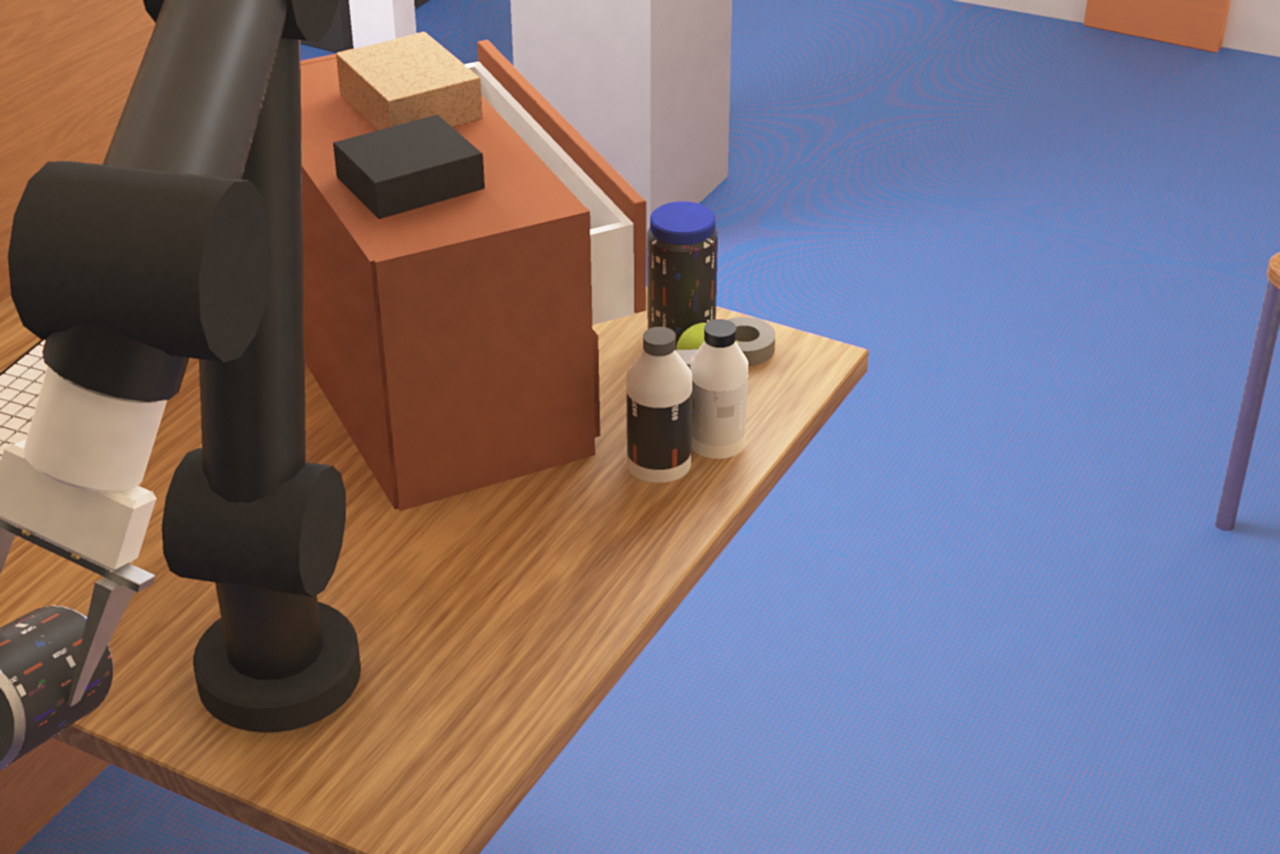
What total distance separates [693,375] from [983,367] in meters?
1.517

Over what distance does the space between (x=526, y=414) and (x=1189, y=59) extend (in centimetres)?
284.3

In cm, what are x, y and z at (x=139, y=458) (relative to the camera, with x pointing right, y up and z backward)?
(-28.9, -1.8, -112.1)

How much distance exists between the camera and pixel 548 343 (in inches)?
70.04

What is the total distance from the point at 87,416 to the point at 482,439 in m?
0.732

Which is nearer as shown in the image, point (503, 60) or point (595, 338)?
point (595, 338)

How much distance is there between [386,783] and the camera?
5.017ft

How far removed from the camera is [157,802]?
2469 mm

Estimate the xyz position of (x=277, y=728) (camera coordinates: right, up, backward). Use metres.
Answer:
(-0.292, -0.243, -1.567)

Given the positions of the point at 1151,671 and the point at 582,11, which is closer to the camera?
the point at 1151,671

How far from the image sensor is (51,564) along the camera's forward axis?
1.748m

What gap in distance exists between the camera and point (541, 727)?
157.9cm

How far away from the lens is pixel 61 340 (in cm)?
108.5

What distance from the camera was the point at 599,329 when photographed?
6.751 feet

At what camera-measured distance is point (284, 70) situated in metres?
1.373

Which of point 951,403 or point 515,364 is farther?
point 951,403

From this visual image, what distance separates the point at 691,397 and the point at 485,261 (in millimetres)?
246
